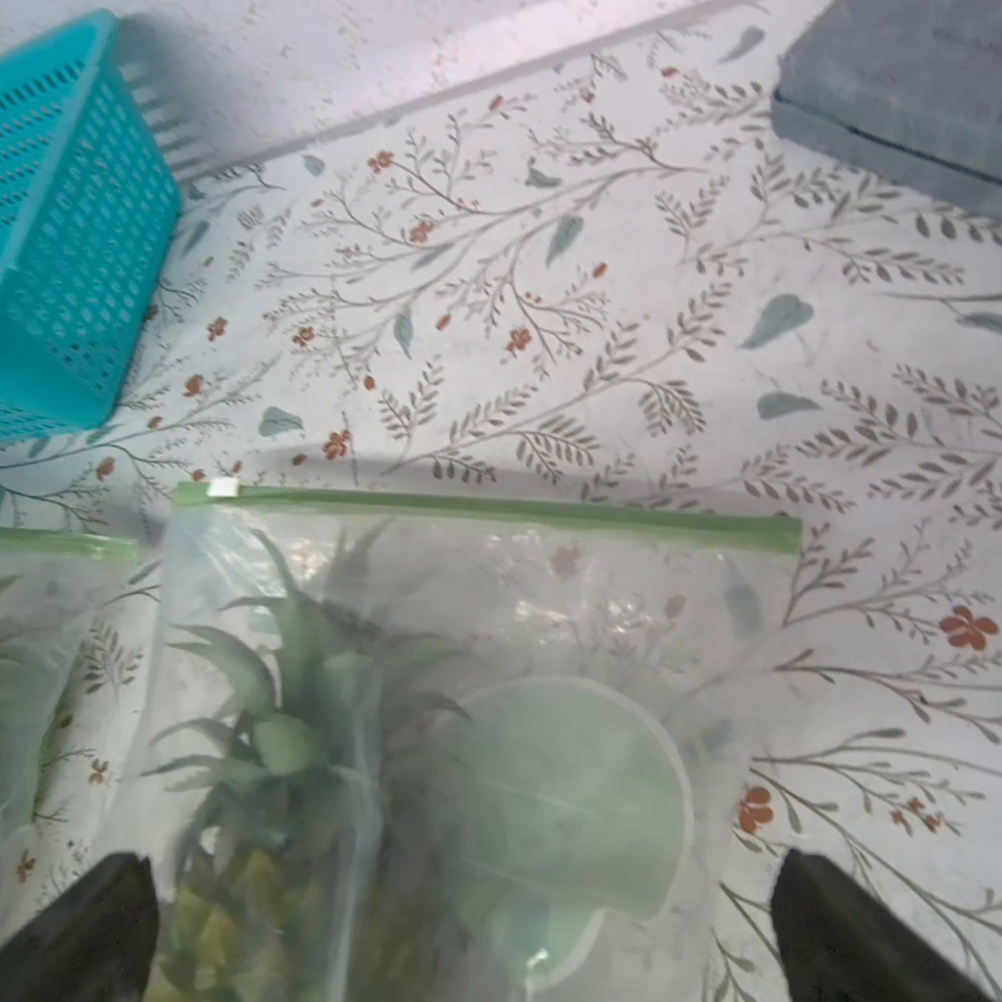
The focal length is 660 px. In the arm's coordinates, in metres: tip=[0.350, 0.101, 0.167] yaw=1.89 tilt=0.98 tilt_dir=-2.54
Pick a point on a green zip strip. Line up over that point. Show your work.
Green zip strip: at (739, 532)
Spot straight below the gripper: (642, 886)
Error right in the image: about 0.049 m
Error up in the image: about 0.108 m
Image right, in the arm's axes = (cos(yaw), sin(yaw)) = (cos(1.89), sin(1.89)) = (-0.314, 0.949)
Image up, in the arm's axes = (-sin(yaw), cos(yaw)) = (-0.949, -0.314)
Move = error right * image right + error up * image up = 0.049 * (-0.314, 0.949) + 0.108 * (-0.949, -0.314) = (-0.118, 0.013) m
Target = tip + move = (0.350, 0.101) + (-0.118, 0.013) = (0.232, 0.114) m
Distance to move = sqrt((-0.118)^2 + 0.013^2) = 0.119 m
Lined up before the move (within 0.02 m)? 0.119 >= 0.02, so no
